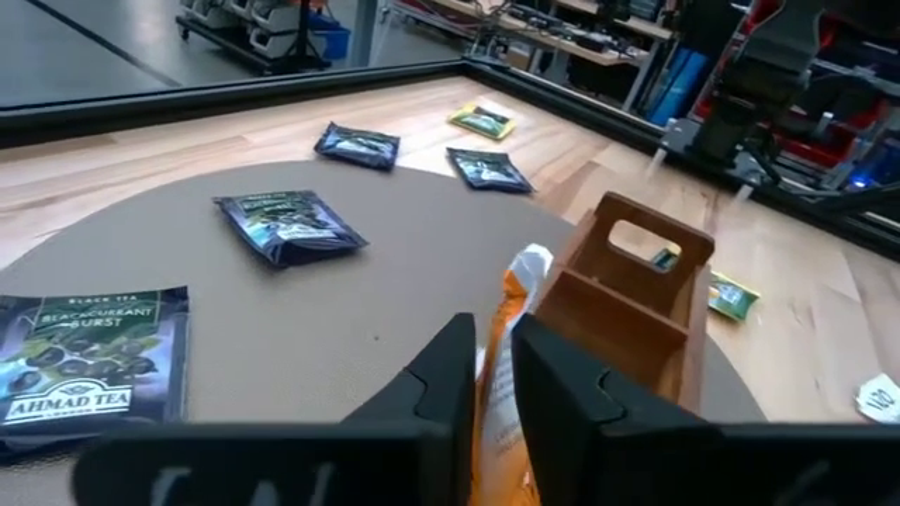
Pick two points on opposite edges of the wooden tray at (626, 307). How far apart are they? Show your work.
Actual size: about 7.5 cm
Edge pixels: (561, 253), (705, 326)
Apparent size = sqrt((705 - 561)^2 + (326 - 253)^2) = 161 px
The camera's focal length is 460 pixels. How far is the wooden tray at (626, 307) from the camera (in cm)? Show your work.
Depth = focal length * actual size / apparent size = 460 * 7.5 / 161 = 21.4 cm
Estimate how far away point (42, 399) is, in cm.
15.3
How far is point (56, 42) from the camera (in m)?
2.469
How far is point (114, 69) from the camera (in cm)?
238.4
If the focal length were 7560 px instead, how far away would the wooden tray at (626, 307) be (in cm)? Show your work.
Depth = focal length * actual size / apparent size = 7560 * 7.5 / 161 = 352.2 cm
